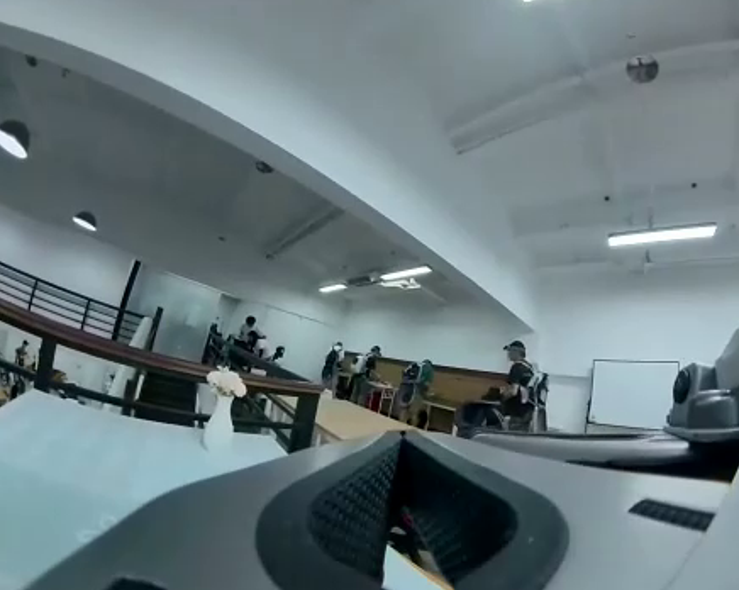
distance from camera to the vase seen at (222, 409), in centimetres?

About 79.4 cm from the camera.

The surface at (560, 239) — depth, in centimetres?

Around 304.7 cm.

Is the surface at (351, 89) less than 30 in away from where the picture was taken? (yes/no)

no

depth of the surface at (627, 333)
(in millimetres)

Roughly 2562 mm.

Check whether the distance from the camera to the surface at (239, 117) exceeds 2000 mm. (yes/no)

no

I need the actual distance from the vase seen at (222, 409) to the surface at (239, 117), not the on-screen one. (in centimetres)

About 134.4 cm, straight-line.

